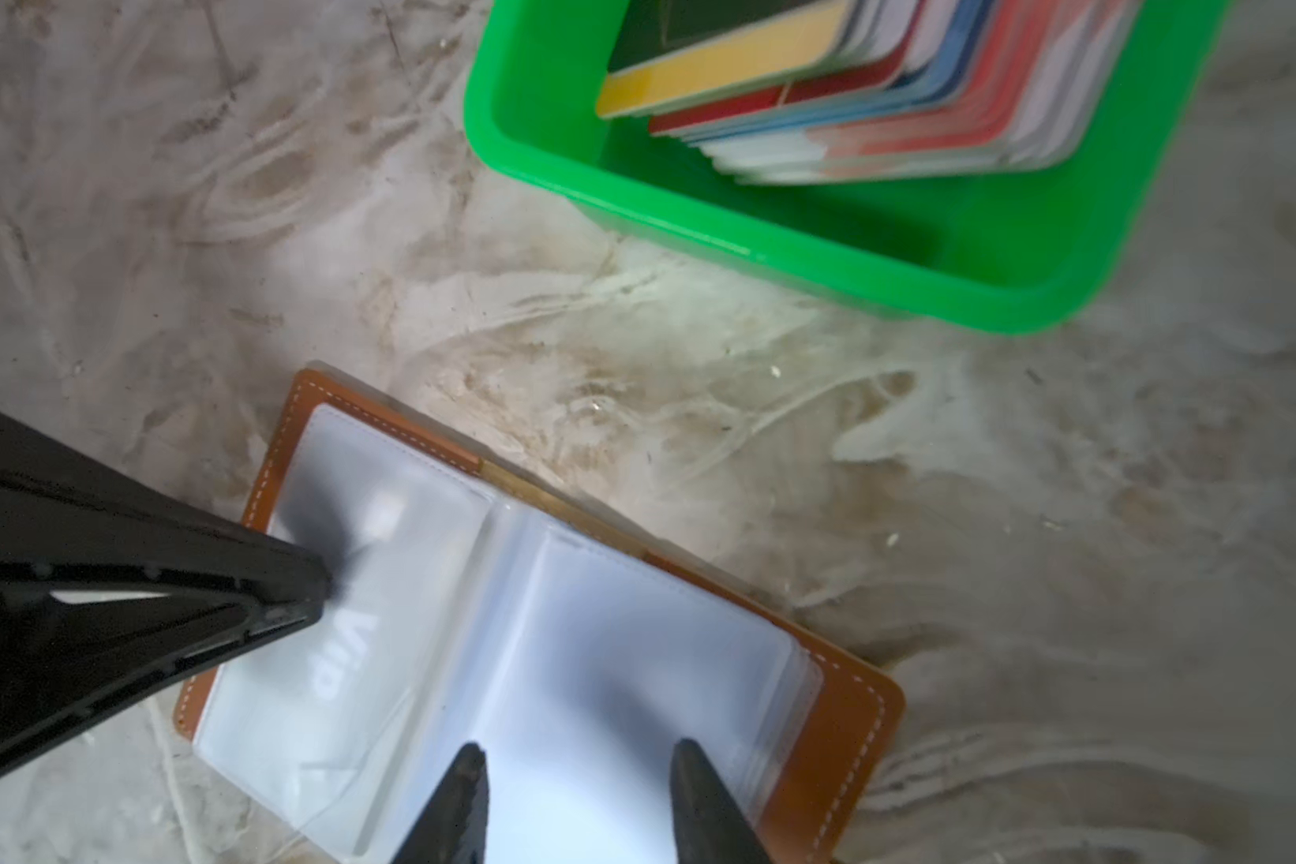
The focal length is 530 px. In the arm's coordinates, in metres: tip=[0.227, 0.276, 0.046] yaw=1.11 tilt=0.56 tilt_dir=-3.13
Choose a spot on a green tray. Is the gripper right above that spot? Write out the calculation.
Green tray: pixel (1042, 218)
Going straight down, the gripper lands at: (614, 717)
Offset right in the picture ≈ 0.069 m
Offset up in the picture ≈ 0.084 m
Picture right, in the arm's axes = (cos(yaw), sin(yaw)) = (cos(1.11), sin(1.11)) = (0.445, 0.896)
Picture up, in the arm's axes = (-sin(yaw), cos(yaw)) = (-0.896, 0.445)
Move = offset right · picture right + offset up · picture up = 0.069 · (0.445, 0.896) + 0.084 · (-0.896, 0.445) = (-0.045, 0.099) m
New position = tip + move = (0.227, 0.276) + (-0.045, 0.099) = (0.182, 0.375) m
Length of the move = √((-0.045)² + 0.099²) = 0.109 m
Lined up (within 0.02 m)? 0.109 ≥ 0.02, so no
